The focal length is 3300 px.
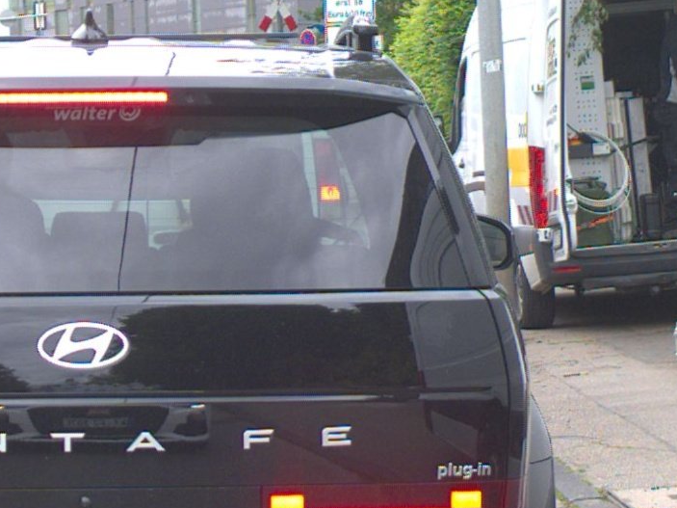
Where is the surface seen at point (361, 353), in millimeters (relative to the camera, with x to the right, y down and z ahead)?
(41, 180, 6045)

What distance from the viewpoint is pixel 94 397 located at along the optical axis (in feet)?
19.6

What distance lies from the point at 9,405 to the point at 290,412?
0.61m

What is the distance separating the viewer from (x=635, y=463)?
15098 mm

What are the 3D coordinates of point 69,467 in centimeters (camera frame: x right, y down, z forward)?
(-48, 38, 589)

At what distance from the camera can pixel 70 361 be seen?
19.5ft

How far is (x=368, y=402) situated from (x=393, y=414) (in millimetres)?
75

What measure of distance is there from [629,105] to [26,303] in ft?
56.0

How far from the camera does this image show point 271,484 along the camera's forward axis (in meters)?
6.09

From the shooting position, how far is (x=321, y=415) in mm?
6094

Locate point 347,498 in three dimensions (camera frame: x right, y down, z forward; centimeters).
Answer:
(1, 44, 600)

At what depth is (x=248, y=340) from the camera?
20.0 ft

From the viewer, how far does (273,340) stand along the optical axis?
610 cm

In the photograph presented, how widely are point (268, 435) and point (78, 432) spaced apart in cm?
35

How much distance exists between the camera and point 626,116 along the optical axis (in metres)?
23.4

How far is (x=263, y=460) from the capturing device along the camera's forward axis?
600 centimetres

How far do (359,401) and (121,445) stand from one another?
1.47ft
